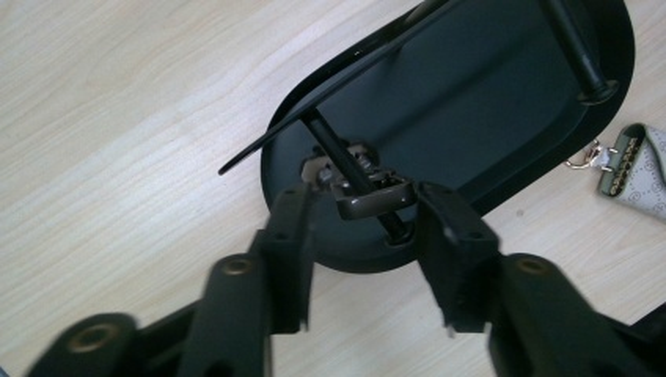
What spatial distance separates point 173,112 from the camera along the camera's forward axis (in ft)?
0.817

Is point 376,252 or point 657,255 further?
point 657,255

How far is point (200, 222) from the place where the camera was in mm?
260

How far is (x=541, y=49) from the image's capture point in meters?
0.266

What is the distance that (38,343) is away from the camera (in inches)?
10.18

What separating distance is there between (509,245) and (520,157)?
7.4 cm

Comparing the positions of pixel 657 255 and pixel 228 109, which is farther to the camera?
pixel 657 255

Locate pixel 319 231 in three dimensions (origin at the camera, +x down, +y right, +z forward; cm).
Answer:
(3.4, -0.9, 26.7)

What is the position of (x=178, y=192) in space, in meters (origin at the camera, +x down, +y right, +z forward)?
(0.004, -0.115, 0.256)

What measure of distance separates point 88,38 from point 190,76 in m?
0.073

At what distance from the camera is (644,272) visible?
30.0 centimetres

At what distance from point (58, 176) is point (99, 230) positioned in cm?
4.8

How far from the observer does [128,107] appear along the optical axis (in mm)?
246

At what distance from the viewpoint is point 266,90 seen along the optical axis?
0.254 metres

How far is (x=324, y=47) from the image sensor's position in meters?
0.254

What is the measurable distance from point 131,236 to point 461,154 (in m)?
0.263
